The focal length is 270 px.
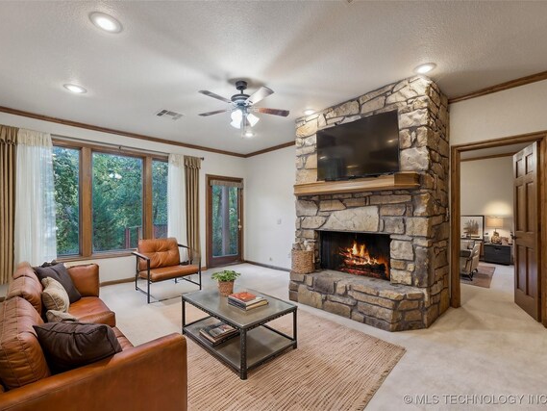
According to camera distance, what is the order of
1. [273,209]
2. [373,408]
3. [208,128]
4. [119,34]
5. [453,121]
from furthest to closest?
1. [273,209]
2. [208,128]
3. [453,121]
4. [119,34]
5. [373,408]

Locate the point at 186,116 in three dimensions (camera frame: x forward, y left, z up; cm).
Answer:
(416, 134, 135)

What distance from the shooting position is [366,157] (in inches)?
131

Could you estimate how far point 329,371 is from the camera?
219 centimetres

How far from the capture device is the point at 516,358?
237cm

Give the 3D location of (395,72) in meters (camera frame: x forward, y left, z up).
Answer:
(2.91, -1.29, 1.40)

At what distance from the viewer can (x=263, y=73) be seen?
9.39ft

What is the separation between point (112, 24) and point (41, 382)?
2349 millimetres

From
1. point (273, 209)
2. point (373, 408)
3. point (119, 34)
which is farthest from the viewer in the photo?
point (273, 209)

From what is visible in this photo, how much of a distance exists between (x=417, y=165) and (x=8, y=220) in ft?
17.2

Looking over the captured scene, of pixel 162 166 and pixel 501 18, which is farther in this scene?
pixel 162 166

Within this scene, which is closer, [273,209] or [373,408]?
[373,408]

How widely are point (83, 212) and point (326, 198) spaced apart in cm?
396

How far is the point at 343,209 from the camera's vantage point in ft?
12.1

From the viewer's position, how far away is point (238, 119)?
10.1 ft

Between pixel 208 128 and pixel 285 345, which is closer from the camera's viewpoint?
pixel 285 345

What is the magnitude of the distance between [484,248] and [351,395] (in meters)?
6.79

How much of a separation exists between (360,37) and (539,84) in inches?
87.6

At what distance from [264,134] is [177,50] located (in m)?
2.73

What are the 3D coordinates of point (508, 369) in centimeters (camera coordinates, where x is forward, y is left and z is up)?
(221, -188, -131)

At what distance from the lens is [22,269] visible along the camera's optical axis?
2.47m

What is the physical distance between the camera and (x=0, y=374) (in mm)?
1075

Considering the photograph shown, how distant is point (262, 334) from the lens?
9.01ft
